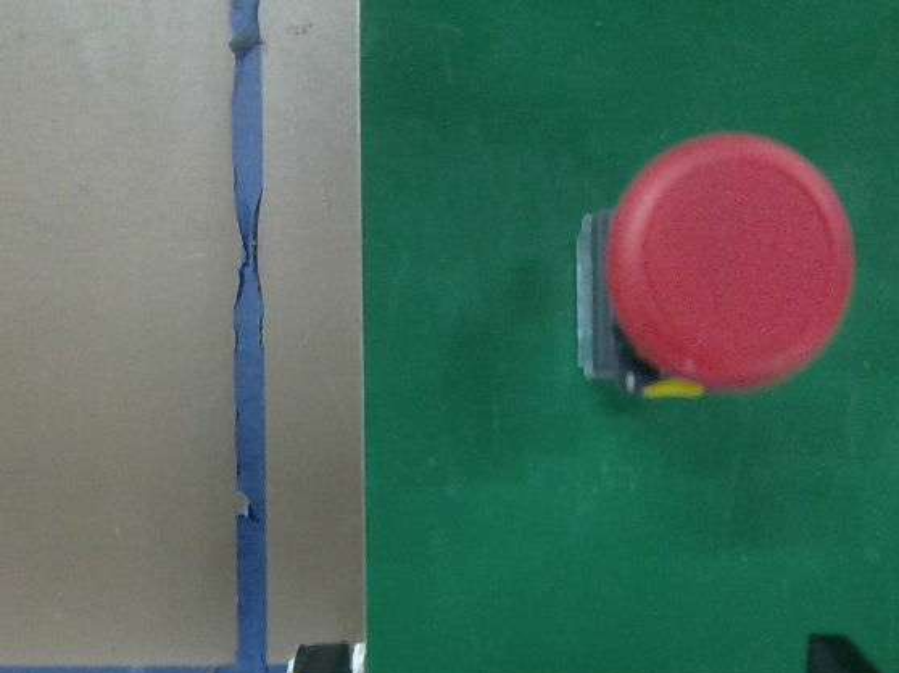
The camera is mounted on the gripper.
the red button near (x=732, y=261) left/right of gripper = right
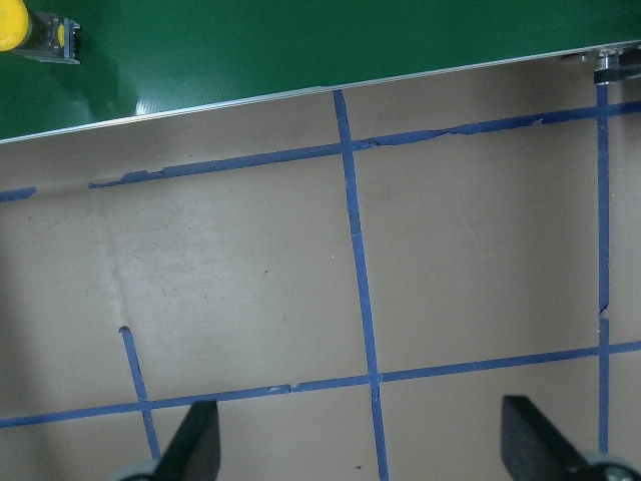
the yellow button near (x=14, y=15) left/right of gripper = left
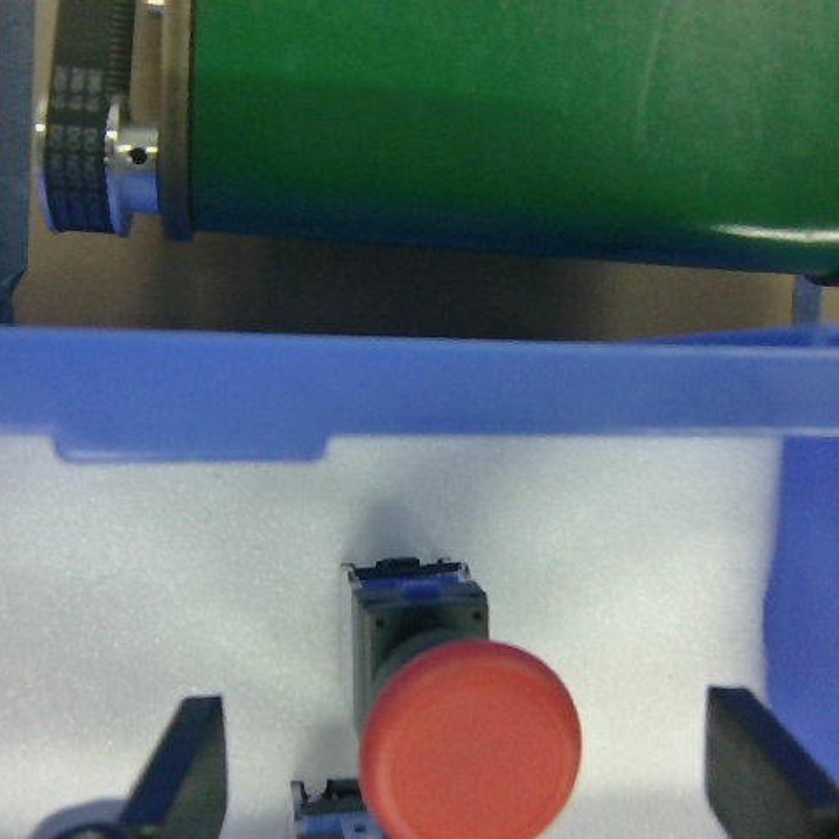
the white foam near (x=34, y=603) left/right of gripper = left
